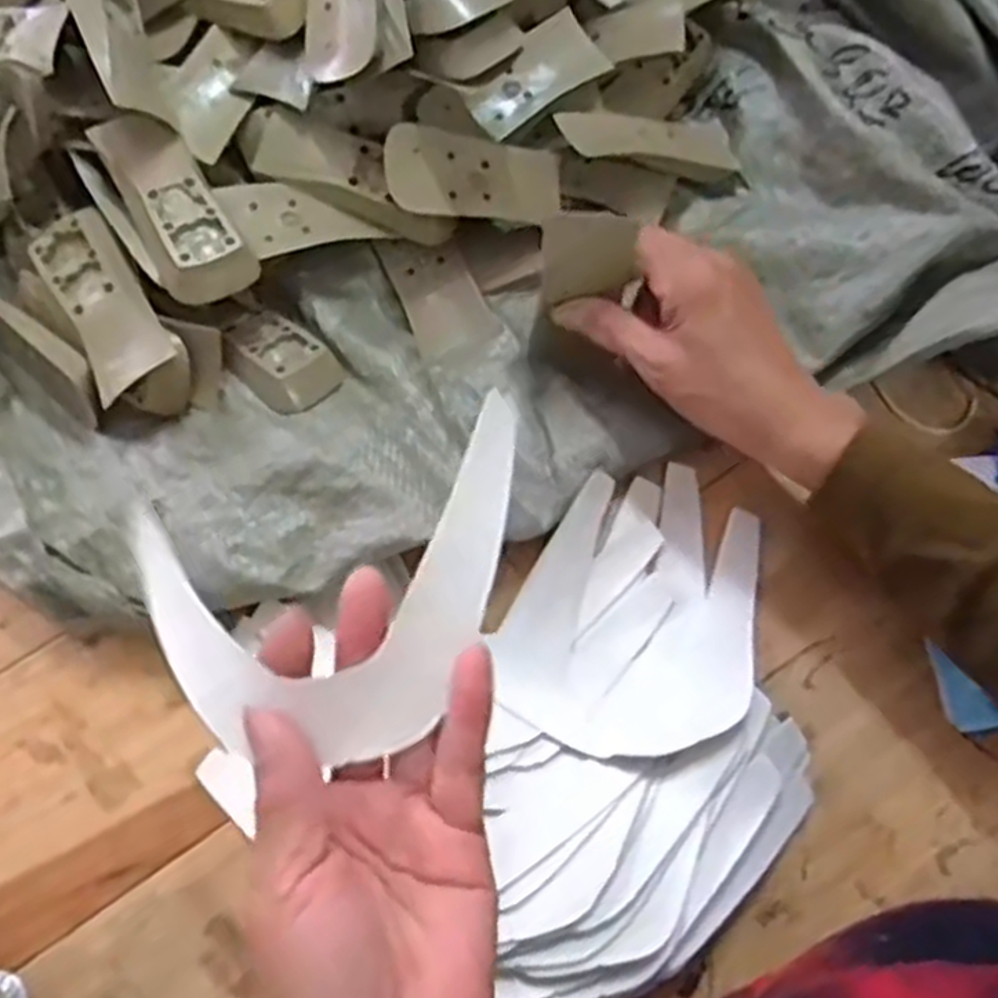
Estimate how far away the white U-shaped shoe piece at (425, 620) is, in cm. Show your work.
Edges: (137, 572), (517, 442)
Physical size ≈ 13.2 cm
Apparent size = sqrt((517 - 137)^2 + (572 - 442)^2) = 402 px
Focal length ≈ 950 px
Distance = focal length * physical size / apparent size = 950 * 13.2 / 402 = 31.2 cm
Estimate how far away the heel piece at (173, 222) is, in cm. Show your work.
Edges: (127, 114), (222, 301)
Physical size ≈ 10.2 cm
Apparent size = sqrt((222 - 127)^2 + (301 - 114)^2) = 210 px
Distance = focal length * physical size / apparent size = 950 * 10.2 / 210 = 46.1 cm
